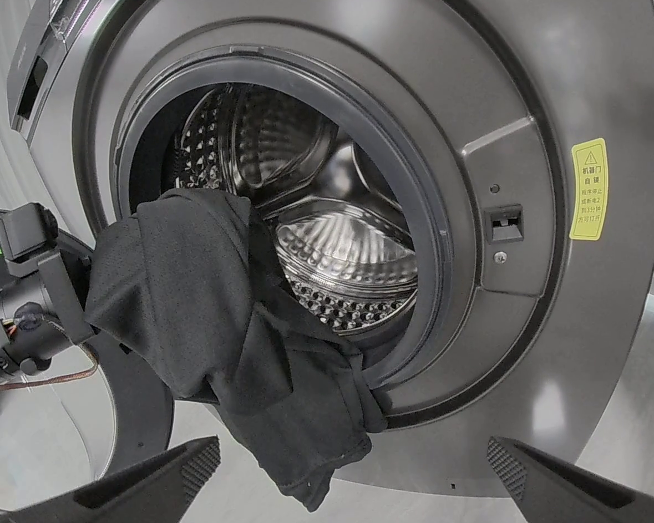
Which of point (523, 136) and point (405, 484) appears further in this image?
point (405, 484)

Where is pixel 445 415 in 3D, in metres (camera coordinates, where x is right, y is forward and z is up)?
(0.114, 0.240, -0.148)

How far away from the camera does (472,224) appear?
0.155 m

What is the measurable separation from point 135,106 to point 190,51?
7.3cm

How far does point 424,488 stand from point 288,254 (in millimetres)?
506

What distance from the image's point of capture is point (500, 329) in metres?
0.178

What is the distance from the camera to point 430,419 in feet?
0.825

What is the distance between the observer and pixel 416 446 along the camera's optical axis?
0.291 m

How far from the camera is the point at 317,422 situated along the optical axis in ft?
0.796

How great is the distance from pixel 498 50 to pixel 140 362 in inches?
17.24

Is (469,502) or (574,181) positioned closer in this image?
(574,181)

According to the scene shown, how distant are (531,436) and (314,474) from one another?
22.9 centimetres

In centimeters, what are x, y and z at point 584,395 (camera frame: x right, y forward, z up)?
(21.6, 17.0, -10.8)

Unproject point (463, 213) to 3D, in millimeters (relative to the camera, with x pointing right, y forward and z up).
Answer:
(77, 154, 29)

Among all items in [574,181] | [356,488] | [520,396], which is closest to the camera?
[574,181]

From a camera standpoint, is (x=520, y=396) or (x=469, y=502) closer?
(x=520, y=396)

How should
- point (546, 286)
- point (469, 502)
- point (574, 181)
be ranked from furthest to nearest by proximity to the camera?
point (469, 502), point (546, 286), point (574, 181)

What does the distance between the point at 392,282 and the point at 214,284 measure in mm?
311

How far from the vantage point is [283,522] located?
412 mm

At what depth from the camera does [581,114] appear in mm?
100

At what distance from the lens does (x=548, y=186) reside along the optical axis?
12.4 cm

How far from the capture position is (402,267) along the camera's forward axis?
1.446ft

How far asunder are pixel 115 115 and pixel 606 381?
0.470 m
